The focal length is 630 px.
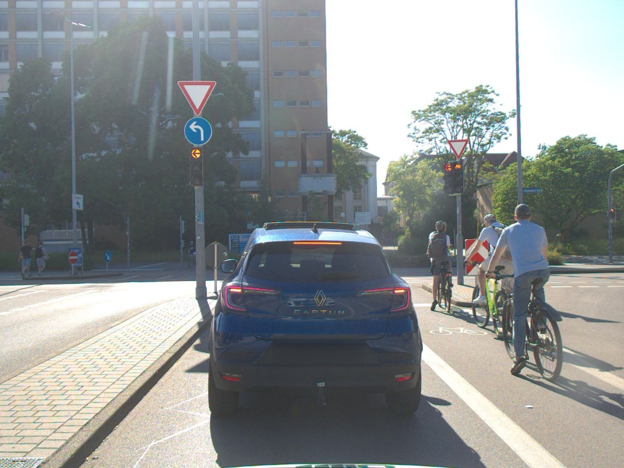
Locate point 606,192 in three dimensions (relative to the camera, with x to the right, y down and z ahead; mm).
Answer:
(19229, -2580, 41087)

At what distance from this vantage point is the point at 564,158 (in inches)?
1733

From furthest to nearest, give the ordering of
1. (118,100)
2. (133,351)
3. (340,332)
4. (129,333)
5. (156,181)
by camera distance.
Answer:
(156,181), (118,100), (129,333), (133,351), (340,332)

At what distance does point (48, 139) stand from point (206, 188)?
507 inches

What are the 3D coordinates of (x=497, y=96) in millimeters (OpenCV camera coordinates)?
(20436, -14469, 69253)

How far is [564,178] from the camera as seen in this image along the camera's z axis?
1645 inches

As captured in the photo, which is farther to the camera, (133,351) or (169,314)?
(169,314)

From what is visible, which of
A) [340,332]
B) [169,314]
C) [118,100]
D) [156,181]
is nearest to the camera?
[340,332]

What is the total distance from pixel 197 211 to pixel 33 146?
46.5ft

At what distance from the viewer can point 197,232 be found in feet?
174

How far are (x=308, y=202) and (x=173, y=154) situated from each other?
19.9 metres

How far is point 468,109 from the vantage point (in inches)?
2554

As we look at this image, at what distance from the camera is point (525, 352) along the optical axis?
696 cm

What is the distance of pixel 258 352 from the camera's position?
4.79m

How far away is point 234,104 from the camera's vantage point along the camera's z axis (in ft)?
181

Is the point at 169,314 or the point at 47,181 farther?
the point at 47,181

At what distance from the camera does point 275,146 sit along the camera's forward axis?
7948 centimetres

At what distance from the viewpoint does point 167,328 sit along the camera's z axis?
936 cm

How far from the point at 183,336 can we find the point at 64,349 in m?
1.51

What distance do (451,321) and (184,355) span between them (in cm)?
515

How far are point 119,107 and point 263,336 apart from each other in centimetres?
4772

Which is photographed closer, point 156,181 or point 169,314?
point 169,314

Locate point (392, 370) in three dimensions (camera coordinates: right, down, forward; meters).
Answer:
(0.62, 1.01, 4.87)
